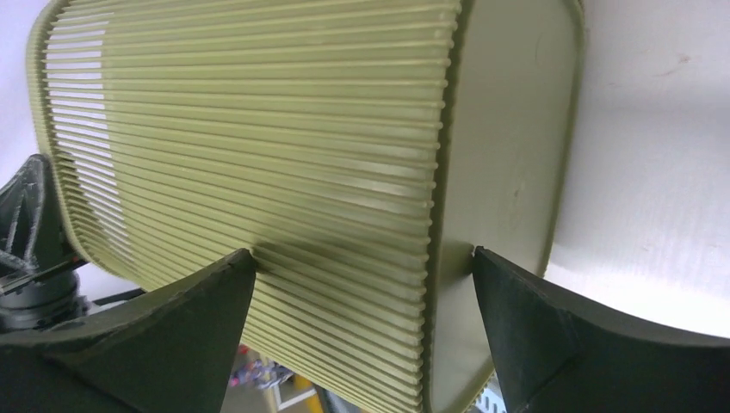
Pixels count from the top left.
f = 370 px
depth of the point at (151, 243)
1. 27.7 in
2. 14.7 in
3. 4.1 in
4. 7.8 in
4. 7.8 in
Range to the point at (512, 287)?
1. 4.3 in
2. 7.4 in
1. 4.3 in
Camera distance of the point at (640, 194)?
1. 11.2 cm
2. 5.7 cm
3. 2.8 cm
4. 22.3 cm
4. 22.3 cm
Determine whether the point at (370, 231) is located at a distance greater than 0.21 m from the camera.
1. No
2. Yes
1. No
